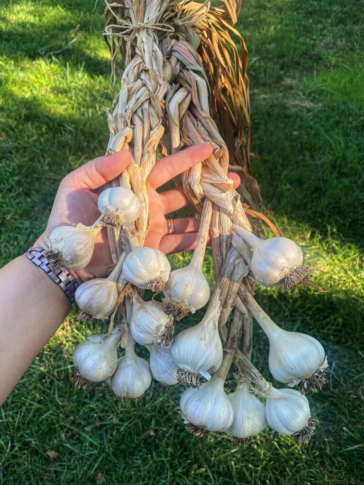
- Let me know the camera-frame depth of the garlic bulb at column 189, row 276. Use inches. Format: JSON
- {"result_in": 18.4}
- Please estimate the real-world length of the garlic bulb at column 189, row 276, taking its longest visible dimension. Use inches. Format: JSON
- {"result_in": 3.8}
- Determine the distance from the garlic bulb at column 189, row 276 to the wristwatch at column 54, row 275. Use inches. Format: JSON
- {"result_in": 6.0}
